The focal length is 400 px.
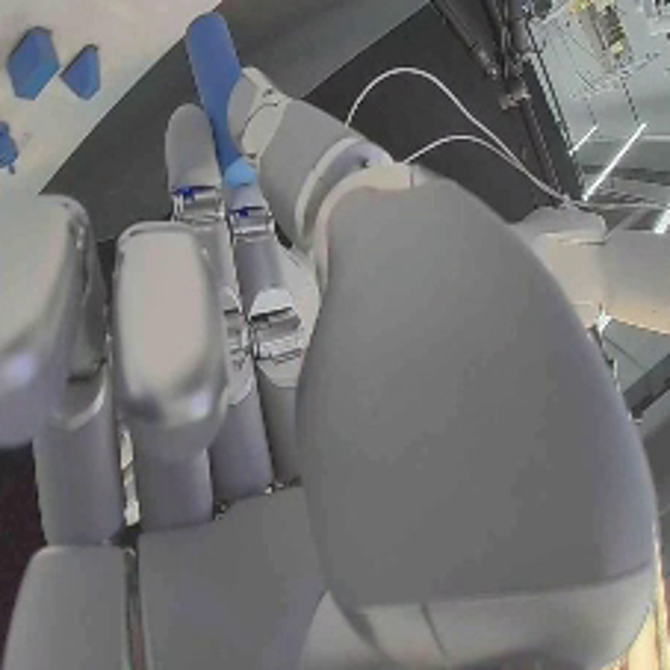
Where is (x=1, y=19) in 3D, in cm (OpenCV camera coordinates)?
(-14.1, -9.7, 10.7)

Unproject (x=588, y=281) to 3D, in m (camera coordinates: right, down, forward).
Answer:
(0.272, -0.037, 0.375)

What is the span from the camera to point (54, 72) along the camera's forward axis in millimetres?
139

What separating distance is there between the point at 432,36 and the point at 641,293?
0.48 meters

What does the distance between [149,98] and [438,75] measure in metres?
0.50

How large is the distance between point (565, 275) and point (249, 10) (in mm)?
369

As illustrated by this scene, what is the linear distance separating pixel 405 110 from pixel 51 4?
57.5cm

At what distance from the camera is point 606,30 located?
217.4 centimetres

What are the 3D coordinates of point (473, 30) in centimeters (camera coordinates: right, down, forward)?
(24.5, -41.6, 57.9)

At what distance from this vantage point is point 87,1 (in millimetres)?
136

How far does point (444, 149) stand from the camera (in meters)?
0.62

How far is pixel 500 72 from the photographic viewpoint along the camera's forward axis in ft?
1.94

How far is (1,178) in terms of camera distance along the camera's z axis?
20.8 cm

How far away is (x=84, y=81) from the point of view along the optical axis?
165 mm

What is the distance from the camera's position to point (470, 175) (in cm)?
64.8

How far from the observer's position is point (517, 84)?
0.58 metres
